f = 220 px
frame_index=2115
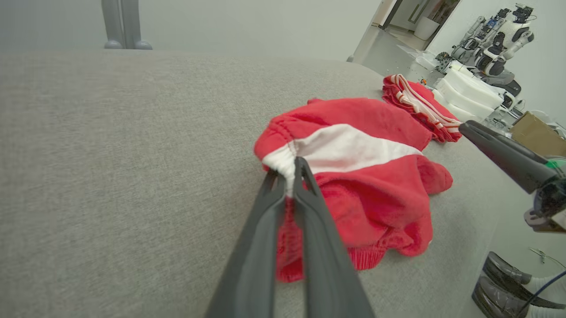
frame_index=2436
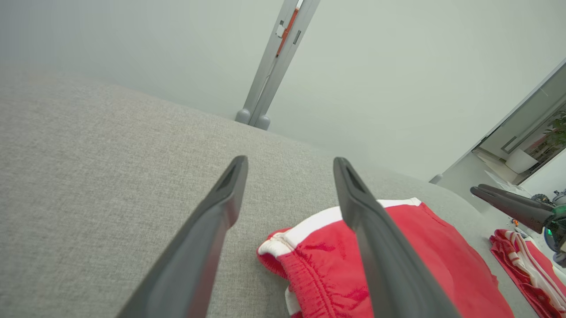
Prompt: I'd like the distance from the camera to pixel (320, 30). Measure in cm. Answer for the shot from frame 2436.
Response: Around 54.8 cm.

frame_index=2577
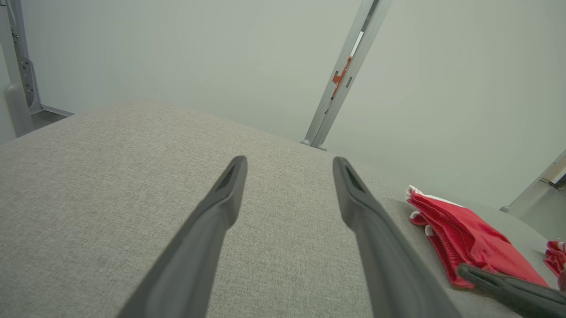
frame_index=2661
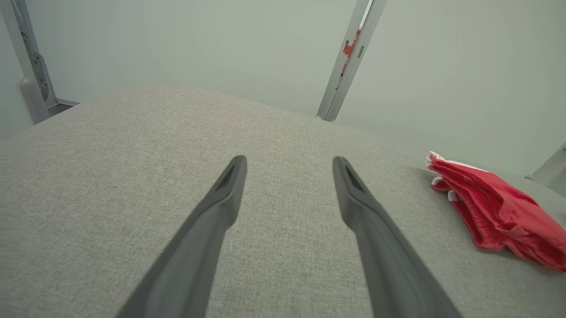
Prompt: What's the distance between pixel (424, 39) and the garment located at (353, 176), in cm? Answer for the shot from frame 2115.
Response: Best guess: 526.1 cm.

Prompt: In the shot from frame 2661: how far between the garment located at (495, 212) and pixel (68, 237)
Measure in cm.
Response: Close to 41.1 cm.

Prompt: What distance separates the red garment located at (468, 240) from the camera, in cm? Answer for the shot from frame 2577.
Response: About 25.1 cm.

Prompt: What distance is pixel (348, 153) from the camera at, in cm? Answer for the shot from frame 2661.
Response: Approximately 34.2 cm.

